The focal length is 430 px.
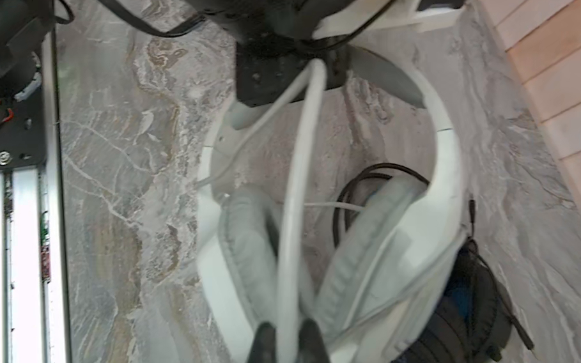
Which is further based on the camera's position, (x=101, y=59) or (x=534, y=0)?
(x=534, y=0)

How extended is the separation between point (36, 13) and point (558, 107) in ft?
2.50

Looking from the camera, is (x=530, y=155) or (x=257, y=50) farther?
(x=530, y=155)

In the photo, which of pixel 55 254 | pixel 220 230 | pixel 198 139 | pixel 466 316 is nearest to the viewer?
pixel 220 230

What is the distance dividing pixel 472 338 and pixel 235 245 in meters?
0.30

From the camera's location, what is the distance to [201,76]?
531mm

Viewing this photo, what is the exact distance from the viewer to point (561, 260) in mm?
641

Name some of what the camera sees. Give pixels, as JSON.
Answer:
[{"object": "thin grey cord", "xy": [300, 176]}, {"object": "curved plastic band", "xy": [443, 151]}]

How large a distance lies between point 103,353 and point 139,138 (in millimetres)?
200

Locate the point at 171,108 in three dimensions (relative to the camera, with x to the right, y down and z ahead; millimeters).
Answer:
(-144, -83, 506)

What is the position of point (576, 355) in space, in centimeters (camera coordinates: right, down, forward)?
(36.4, 20.0, 60.0)

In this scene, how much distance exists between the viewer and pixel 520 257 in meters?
0.62

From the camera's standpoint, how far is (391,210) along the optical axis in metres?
0.25

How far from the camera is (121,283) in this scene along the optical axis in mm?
441

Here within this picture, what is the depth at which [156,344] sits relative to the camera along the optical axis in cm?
43.8

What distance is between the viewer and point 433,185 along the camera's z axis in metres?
0.25

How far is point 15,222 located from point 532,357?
1.978ft

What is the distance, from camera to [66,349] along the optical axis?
412mm
